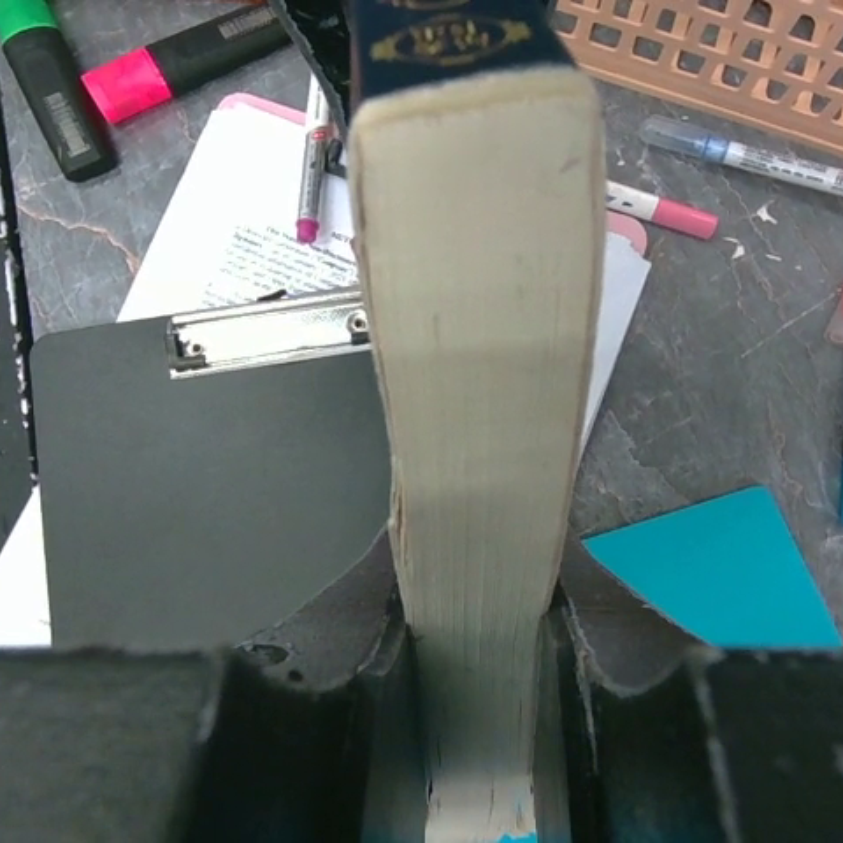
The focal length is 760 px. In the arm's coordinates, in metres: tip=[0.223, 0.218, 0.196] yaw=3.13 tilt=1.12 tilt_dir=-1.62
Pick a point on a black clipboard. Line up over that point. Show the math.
Black clipboard: at (211, 457)
Spot straight below the gripper: (481, 509)
Offset right in the image ≈ -0.105 m
Offset up in the image ≈ 0.042 m
Image right, in the arm's axes = (cos(yaw), sin(yaw)) = (cos(3.13), sin(3.13)) = (-1.000, 0.012)
Image up, in the arm's axes = (-sin(yaw), cos(yaw)) = (-0.012, -1.000)
Move = offset right × image right + offset up × image up = -0.105 × (-1.000, 0.012) + 0.042 × (-0.012, -1.000) = (0.104, -0.043) m
New position = tip + move = (0.223, 0.218) + (0.104, -0.043) = (0.327, 0.175) m
Distance to move = √(0.104² + (-0.043)²) = 0.113 m
Lined up to begin with (within 0.02 m)? 0.113 ≥ 0.02, so no
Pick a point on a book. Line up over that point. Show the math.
Book: at (475, 130)
Spot straight below the gripper: (481, 509)
Offset right in the image ≈ -0.007 m
Offset up in the image ≈ 0.011 m
Image right, in the arm's axes = (cos(yaw), sin(yaw)) = (cos(3.13), sin(3.13)) = (-1.000, 0.012)
Image up, in the arm's axes = (-sin(yaw), cos(yaw)) = (-0.012, -1.000)
Move = offset right × image right + offset up × image up = -0.007 × (-1.000, 0.012) + 0.011 × (-0.012, -1.000) = (0.007, -0.011) m
New position = tip + move = (0.223, 0.218) + (0.007, -0.011) = (0.230, 0.207) m
Distance to move = √(0.007² + (-0.011)²) = 0.013 m
Lined up to begin with (within 0.02 m)? 0.013 < 0.02, so yes
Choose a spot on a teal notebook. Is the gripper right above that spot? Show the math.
Teal notebook: at (708, 561)
Spot straight below the gripper: (481, 509)
Offset right in the image ≈ 0.108 m
Offset up in the image ≈ -0.002 m
Image right, in the arm's axes = (cos(yaw), sin(yaw)) = (cos(3.13), sin(3.13)) = (-1.000, 0.012)
Image up, in the arm's axes = (-sin(yaw), cos(yaw)) = (-0.012, -1.000)
Move = offset right × image right + offset up × image up = 0.108 × (-1.000, 0.012) + (-0.002) × (-0.012, -1.000) = (-0.108, 0.003) m
New position = tip + move = (0.223, 0.218) + (-0.108, 0.003) = (0.115, 0.221) m
Distance to move = √((-0.108)² + 0.003²) = 0.108 m
Lined up (within 0.02 m)? 0.108 ≥ 0.02, so no
